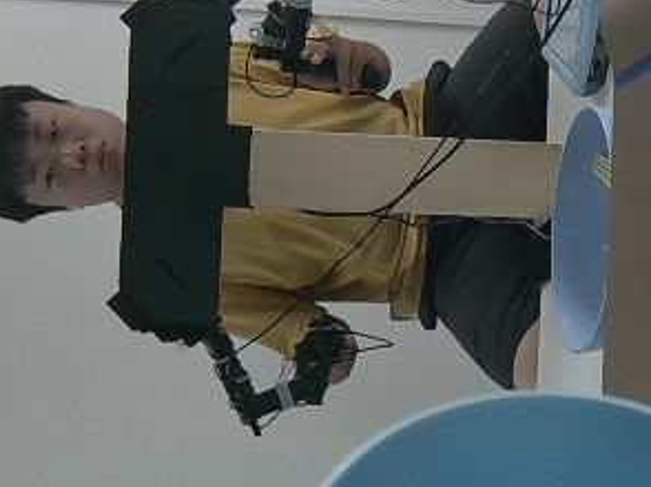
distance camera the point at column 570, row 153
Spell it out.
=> Eighty-eight centimetres.
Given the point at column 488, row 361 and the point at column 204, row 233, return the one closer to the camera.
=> The point at column 204, row 233.
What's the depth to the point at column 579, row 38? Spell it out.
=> One hundred twelve centimetres.
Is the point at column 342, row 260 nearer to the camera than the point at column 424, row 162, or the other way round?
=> The point at column 424, row 162.
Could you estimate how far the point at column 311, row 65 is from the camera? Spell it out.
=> One hundred fifty-seven centimetres.
